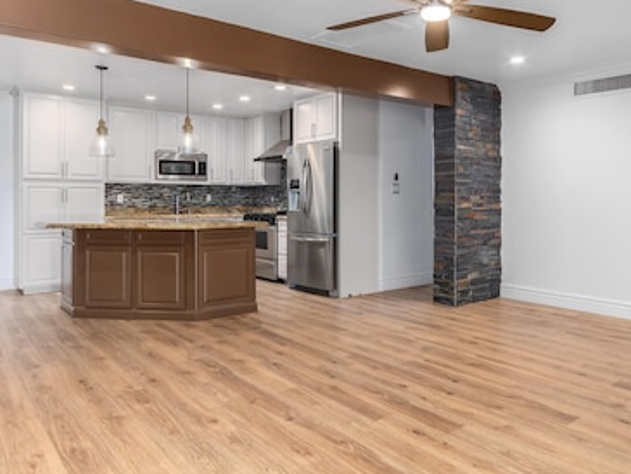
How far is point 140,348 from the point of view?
4.44m

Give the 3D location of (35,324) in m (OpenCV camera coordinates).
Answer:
(-2.64, 0.81, 5.31)

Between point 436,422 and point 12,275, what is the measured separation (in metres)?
6.38

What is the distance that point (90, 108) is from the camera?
23.8 feet

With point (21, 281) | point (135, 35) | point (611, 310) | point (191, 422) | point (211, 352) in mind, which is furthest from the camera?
point (21, 281)

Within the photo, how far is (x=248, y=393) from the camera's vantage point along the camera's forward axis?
3396 mm

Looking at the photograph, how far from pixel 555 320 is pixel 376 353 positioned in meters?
2.12

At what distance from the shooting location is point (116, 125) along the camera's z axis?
24.7 feet

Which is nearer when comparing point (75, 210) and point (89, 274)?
point (89, 274)

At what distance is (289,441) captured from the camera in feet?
8.97

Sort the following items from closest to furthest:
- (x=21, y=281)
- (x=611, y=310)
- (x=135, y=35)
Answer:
(x=135, y=35) < (x=611, y=310) < (x=21, y=281)

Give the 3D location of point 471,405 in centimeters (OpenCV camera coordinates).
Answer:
(93, 99, 309)

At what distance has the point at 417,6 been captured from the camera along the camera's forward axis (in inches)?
115

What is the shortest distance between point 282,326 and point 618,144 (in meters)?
3.87

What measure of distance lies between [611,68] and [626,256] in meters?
1.96

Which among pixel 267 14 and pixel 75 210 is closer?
pixel 267 14

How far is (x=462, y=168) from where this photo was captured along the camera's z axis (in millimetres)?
5721

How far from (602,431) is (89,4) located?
13.2ft

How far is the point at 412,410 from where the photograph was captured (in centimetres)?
305

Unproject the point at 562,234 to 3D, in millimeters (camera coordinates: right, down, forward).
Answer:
(2782, -29, 5567)

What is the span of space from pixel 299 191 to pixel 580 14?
12.7 ft

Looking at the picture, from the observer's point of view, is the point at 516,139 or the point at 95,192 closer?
the point at 516,139

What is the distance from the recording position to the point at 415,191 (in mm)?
6950
